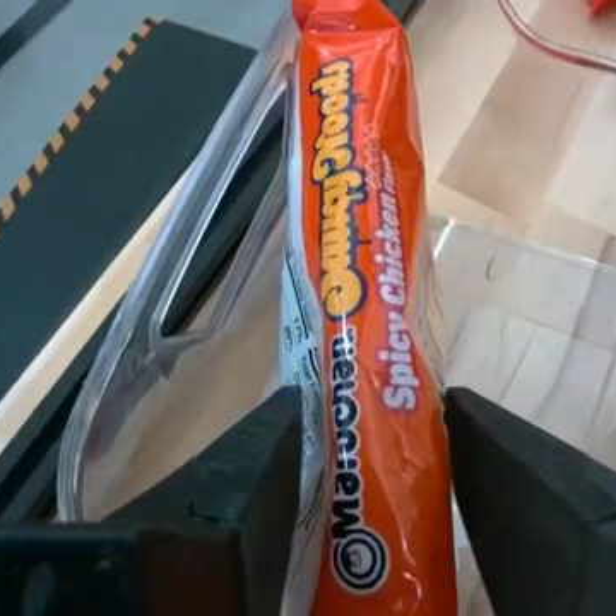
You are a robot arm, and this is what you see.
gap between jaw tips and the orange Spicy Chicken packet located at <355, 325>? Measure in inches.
0.9

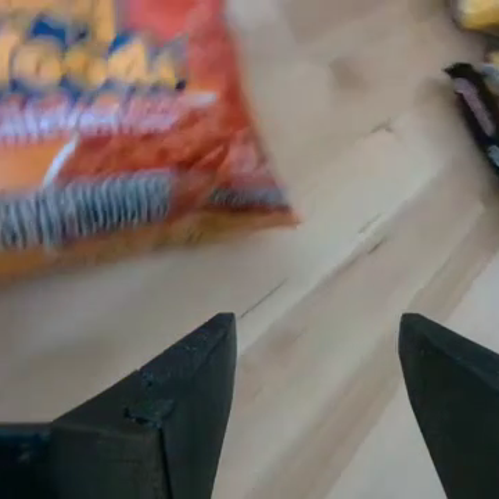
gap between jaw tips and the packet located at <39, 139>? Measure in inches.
3.6

